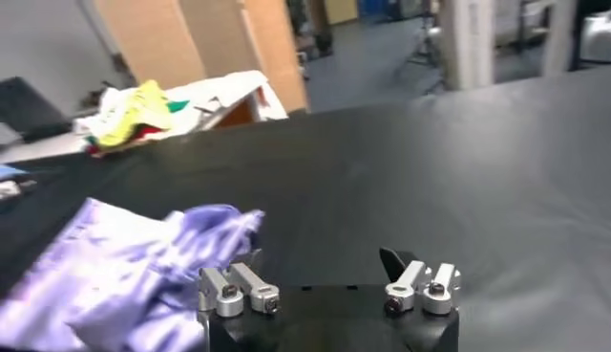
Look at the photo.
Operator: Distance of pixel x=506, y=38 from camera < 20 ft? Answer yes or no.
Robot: yes
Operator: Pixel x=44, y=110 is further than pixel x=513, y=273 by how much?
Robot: approximately 3.3 ft
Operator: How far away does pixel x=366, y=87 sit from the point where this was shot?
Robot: approximately 10.4 ft
